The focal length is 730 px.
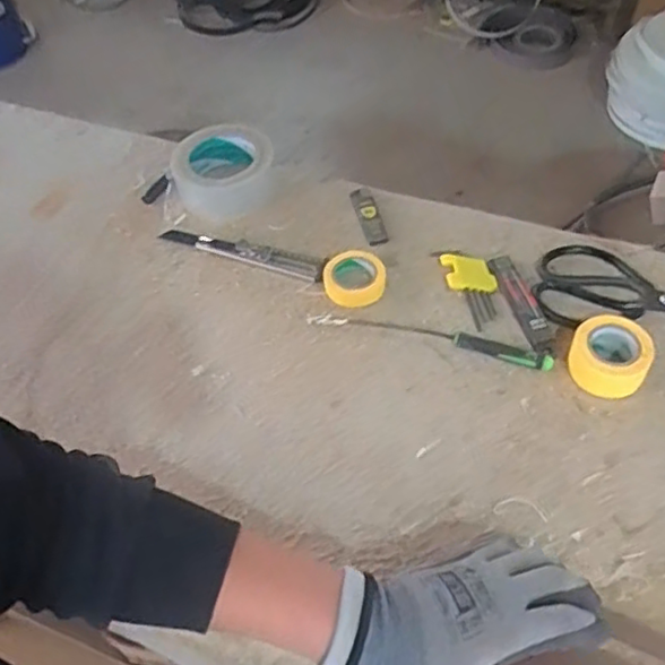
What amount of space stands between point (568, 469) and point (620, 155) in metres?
1.63

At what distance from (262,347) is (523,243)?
0.936 ft

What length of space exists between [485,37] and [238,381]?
2056mm

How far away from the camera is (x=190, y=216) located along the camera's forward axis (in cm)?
82.6

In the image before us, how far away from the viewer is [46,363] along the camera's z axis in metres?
0.71

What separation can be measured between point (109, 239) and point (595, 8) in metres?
2.16

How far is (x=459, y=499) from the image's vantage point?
0.59m

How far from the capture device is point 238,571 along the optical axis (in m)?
0.44

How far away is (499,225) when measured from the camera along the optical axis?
0.76 m

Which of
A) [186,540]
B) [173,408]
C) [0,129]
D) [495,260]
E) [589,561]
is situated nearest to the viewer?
[186,540]

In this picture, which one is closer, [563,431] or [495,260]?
[563,431]

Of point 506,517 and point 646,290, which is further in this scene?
point 646,290

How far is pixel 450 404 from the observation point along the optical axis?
0.65m

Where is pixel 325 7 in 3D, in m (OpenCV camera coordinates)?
(-0.026, -1.163, 2.616)

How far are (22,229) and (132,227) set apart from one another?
4.72 inches

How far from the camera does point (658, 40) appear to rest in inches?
80.04

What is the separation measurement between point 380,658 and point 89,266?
519 millimetres

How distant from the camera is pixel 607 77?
6.988 feet

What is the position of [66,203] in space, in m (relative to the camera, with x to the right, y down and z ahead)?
(-0.305, -0.148, 0.838)

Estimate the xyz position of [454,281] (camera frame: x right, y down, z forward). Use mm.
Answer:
(122, -52, 735)

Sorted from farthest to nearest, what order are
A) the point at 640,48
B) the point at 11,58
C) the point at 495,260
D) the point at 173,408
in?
the point at 11,58 → the point at 640,48 → the point at 495,260 → the point at 173,408

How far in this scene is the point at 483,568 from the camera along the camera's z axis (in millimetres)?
479
